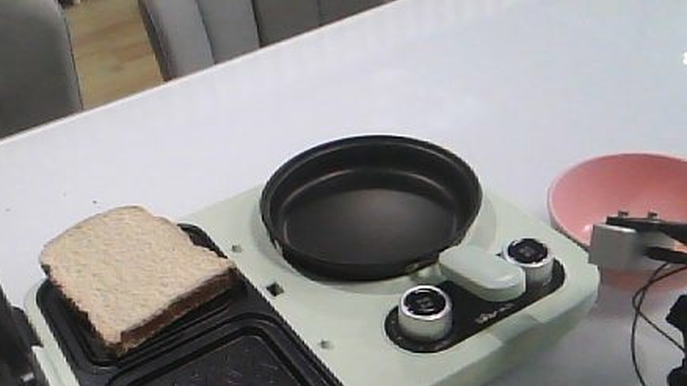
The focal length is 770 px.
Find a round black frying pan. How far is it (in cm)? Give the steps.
Location: (363, 207)
Endpoints: (261, 207), (479, 207)
Size in pixels = 479 - 261 = 218 px
Physical size ≈ 16.4 cm
Distance from the camera = focal length · physical size / size in pixels = 770 · 16.4 / 218 = 57.9 cm
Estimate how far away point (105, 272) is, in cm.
56.2
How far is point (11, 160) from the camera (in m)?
0.847
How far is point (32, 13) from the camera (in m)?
1.168
